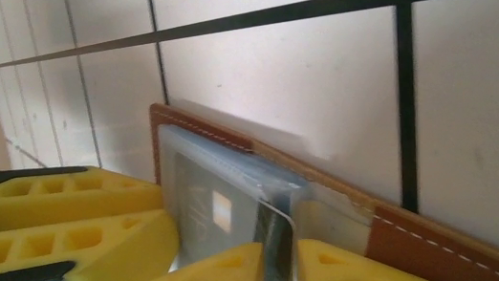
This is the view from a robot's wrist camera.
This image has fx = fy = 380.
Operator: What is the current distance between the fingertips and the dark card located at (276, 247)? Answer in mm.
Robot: It measures 3 mm.
